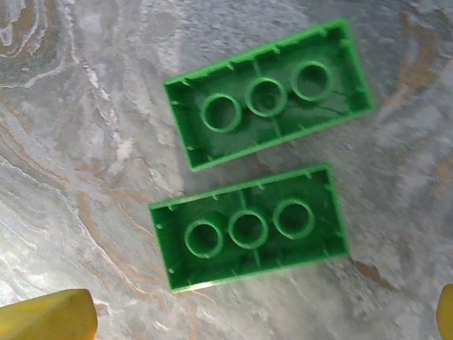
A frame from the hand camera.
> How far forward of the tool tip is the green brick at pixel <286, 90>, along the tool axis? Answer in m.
0.054
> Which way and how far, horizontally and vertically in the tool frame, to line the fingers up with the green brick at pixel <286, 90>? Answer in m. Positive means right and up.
[0.007, 0.045]
